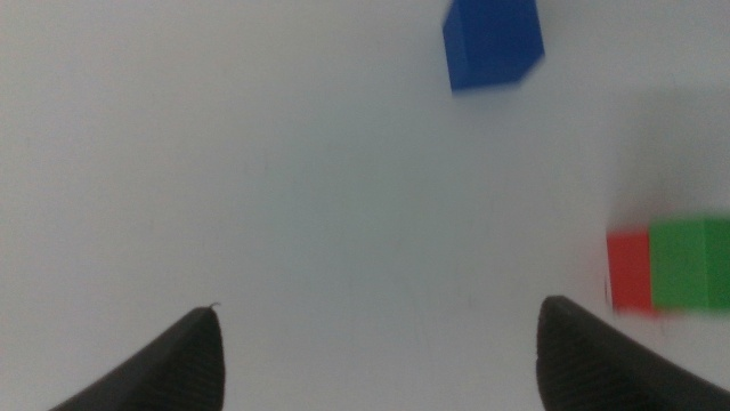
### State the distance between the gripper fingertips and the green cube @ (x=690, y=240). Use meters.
0.230 meters

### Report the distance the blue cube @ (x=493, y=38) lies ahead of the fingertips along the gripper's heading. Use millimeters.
239 millimeters

